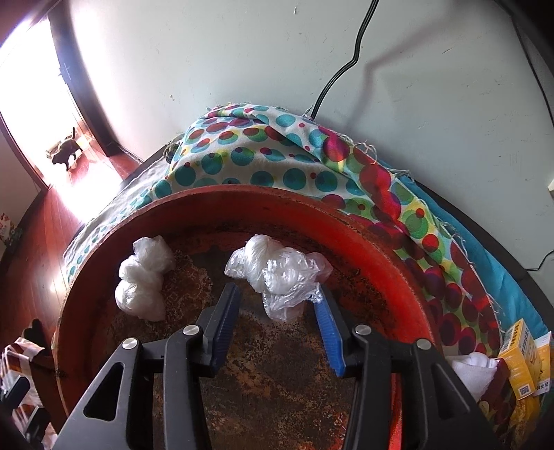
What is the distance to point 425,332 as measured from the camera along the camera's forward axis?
0.109 meters

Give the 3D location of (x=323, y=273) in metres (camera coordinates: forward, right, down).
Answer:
(0.136, 0.031, 0.025)

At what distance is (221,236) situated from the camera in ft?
0.629

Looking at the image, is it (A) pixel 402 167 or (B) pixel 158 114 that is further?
(B) pixel 158 114

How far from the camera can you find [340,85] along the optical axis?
20.5 centimetres

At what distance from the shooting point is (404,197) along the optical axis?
0.176 m

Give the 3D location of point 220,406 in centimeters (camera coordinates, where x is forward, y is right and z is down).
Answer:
(11.8, -4.2, 13.0)

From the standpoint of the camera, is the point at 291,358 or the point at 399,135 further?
the point at 399,135

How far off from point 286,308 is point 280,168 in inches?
5.59

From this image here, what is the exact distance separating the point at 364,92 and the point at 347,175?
0.110 metres

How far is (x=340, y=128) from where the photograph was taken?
0.254 meters

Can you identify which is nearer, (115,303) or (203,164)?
(115,303)

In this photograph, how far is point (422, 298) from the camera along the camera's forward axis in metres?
0.119

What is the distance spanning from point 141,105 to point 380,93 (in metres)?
0.766

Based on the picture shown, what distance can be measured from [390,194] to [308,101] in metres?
0.173

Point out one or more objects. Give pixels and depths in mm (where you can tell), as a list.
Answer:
- black cable (344, 69)
- white wall (242, 59): 242 mm
- red tray (358, 254): 156 mm

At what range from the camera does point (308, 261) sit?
0.451ft

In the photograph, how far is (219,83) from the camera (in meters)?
0.309
